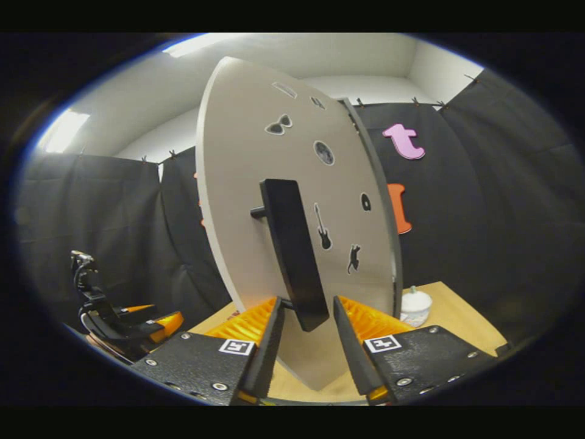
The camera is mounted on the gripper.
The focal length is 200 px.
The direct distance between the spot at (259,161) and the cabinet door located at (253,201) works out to 3.8 cm.
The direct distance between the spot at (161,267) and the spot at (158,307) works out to 31.7 cm.
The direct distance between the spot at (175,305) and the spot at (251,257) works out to 112.2 cm.
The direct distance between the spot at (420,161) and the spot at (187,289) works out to 114.7 cm.
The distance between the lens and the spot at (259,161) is 14.2 cm.
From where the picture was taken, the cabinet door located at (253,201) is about 13.1 cm away.
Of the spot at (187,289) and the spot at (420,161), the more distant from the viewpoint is the spot at (187,289).
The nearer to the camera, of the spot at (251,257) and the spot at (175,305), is the spot at (251,257).
